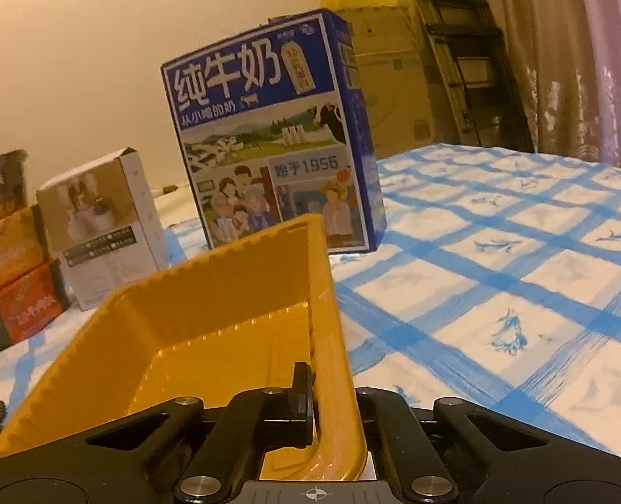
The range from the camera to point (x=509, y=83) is 1.529 m.
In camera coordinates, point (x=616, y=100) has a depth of 1.060 m.
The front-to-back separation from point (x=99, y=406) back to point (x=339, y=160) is 0.199 m.
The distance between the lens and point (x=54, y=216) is 0.441 m.
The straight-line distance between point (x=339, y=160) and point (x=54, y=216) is 0.372 m.
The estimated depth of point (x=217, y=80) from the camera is 0.424 m.
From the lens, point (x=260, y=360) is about 0.259 m away.
